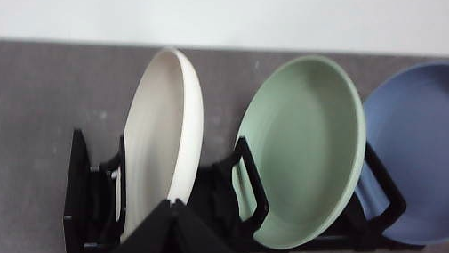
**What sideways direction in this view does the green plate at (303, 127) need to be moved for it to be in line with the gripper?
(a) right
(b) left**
(b)

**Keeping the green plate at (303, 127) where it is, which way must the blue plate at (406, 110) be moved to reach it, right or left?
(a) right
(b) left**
(b)

